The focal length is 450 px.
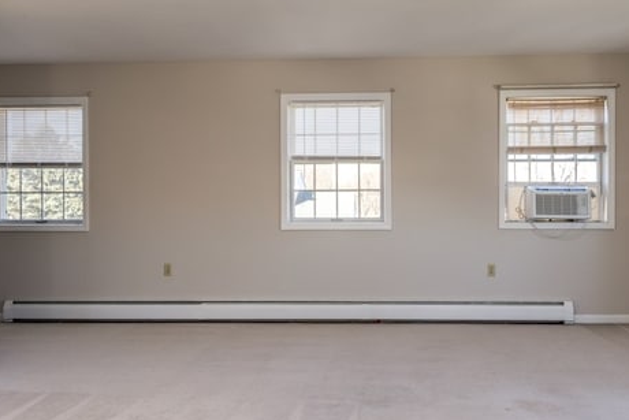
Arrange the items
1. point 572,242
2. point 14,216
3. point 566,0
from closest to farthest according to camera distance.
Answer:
1. point 566,0
2. point 572,242
3. point 14,216

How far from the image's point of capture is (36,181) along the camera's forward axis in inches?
185

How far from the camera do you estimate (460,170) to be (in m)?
4.08

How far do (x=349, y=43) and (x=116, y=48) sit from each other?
2.02m

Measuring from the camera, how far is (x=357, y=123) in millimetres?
4266

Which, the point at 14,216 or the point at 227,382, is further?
the point at 14,216

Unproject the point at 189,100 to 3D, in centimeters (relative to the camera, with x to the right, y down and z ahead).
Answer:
(-118, -105, 444)

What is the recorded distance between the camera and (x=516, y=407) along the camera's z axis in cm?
234

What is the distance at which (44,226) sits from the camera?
461 centimetres

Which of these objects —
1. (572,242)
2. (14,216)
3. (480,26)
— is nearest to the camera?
(480,26)

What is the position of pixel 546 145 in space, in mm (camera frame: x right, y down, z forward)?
(2174, -602, 3974)

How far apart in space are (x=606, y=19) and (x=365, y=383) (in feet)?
10.1

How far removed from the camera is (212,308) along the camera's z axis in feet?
14.2

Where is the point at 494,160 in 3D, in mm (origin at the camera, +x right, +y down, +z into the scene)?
(1691, -462, 4033)

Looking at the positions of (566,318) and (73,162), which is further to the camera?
(73,162)

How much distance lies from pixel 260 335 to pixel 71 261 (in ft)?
6.85

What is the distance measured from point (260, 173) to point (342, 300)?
1.44 m

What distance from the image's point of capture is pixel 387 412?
2359 millimetres

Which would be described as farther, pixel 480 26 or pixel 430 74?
pixel 430 74

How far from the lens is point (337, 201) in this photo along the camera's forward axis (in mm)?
4340

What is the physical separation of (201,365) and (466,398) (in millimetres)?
1778

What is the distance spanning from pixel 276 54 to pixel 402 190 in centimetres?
171

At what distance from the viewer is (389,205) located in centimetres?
418
